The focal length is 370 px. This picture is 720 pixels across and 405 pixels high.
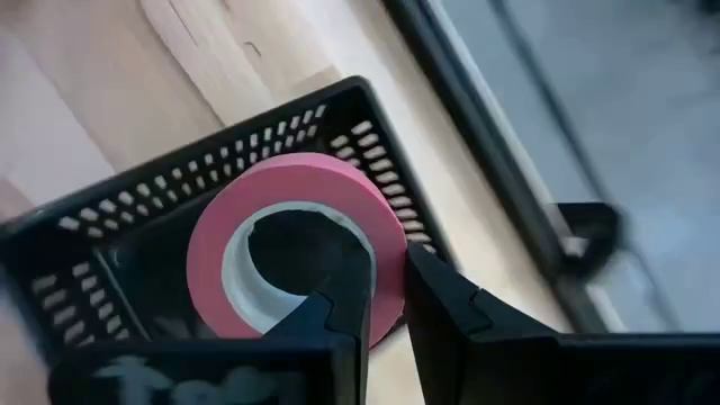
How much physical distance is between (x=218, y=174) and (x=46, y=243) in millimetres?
68

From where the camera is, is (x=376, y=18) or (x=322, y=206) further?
(x=376, y=18)

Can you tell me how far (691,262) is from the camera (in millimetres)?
1773

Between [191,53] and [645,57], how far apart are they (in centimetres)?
226.9

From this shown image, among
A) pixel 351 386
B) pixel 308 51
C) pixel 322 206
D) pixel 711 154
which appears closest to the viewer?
pixel 351 386

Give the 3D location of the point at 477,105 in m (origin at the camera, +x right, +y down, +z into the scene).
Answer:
(0.077, -0.062, 0.236)

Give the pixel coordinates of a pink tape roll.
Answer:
(295, 239)

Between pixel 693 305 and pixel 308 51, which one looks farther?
pixel 693 305

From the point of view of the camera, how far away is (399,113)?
0.235 metres

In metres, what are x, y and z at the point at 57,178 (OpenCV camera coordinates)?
(-0.139, -0.010, 0.168)

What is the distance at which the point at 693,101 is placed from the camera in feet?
6.232

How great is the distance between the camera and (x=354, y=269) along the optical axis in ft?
0.283

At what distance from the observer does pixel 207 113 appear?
0.637 feet

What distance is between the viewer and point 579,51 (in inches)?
63.10

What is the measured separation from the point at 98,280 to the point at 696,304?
7.942 feet

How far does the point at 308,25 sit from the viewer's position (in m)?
0.218

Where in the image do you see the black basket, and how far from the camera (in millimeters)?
[135,270], 176 millimeters

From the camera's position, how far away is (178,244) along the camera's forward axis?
0.183 m

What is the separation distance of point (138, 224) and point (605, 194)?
6.082 feet
